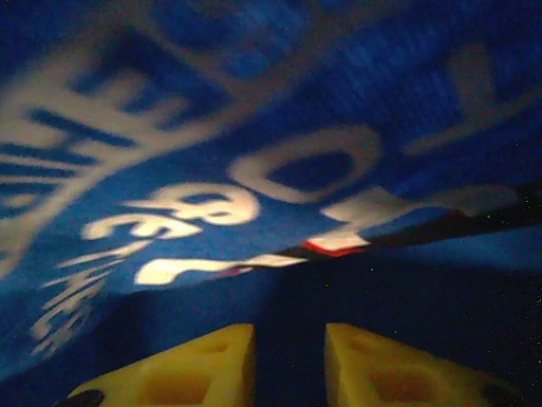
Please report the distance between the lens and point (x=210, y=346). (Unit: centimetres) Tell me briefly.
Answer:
The camera is 8.1 cm from point (x=210, y=346).
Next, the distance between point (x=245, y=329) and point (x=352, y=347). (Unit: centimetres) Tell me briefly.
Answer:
They're about 2.2 cm apart.
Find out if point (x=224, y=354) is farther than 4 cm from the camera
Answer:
yes
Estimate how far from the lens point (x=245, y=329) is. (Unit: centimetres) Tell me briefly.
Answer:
Looks like 8.6 cm.
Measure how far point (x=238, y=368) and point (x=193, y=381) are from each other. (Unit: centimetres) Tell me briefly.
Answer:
It's about 0.8 cm.
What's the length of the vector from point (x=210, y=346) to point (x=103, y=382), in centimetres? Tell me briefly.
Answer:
2.0 cm or so.
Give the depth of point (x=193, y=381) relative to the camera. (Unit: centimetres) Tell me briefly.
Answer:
Approximately 7.3 cm.
